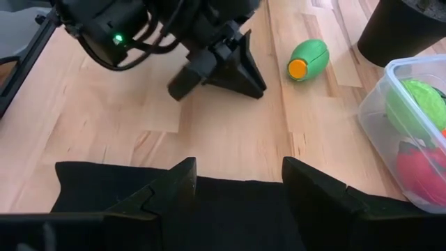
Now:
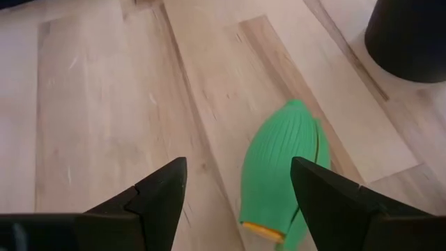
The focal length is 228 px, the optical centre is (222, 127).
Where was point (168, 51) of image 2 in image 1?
[264, 10]
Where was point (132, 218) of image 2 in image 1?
on the gripper
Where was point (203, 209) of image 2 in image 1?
[267, 67]
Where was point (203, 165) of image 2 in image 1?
[270, 54]
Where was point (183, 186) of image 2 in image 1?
on the gripper
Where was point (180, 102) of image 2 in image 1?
[265, 30]
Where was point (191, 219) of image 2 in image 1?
[261, 67]
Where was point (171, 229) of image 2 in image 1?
on the gripper
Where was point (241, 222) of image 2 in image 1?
[289, 63]
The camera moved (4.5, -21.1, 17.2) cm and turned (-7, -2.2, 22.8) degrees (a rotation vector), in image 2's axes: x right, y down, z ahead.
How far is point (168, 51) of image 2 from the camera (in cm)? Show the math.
In image 1: (264, 10)
Lens distortion: small
With the camera's turn undone = (264, 10) rotated by (7, 2.2, -22.8) degrees = (218, -37)
Disparity in y = -37 - 51 = -88 px
Pixels from centre = -37 - 127 = -164 px
Depth = (focal length · move down - pixels from centre · move ahead) / disparity = (228 · (-21.1) - (-164) · 17.2) / (-88) = (-4810.8 - (-2820.8)) / (-88) = -1990 / (-88) = 22.6 cm
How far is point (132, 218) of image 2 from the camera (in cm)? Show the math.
In image 1: it moves with the camera, so can't triangulate
Estimated depth ≈ 5.3 cm
